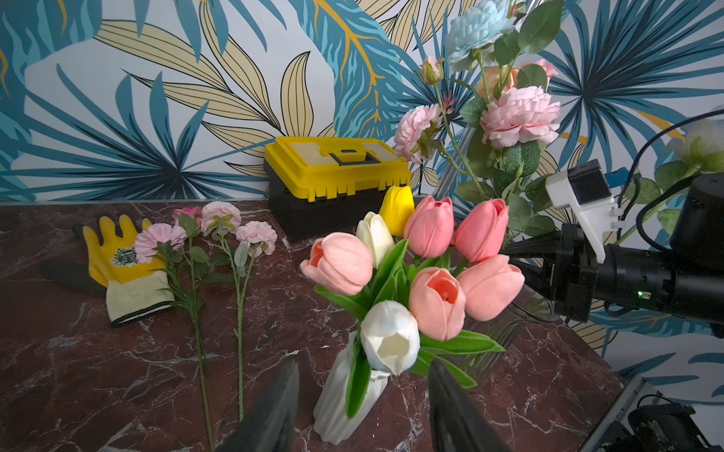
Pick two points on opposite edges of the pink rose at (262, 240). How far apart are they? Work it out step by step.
Real size ≈ 7.6 cm
Edge pixels: (245, 224), (273, 251)
Size in pixels = √((273 - 245)² + (251 - 224)²) = 39 px
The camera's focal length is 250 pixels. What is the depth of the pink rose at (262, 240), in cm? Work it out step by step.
Distance = focal length · real size / size in pixels = 250 · 7.6 / 39 = 48.7 cm
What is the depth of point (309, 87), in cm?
60.8
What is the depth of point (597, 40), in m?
0.631
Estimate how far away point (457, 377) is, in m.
0.167
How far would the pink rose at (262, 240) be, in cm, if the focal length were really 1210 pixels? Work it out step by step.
Distance = focal length · real size / size in pixels = 1210 · 7.6 / 39 = 235.8 cm
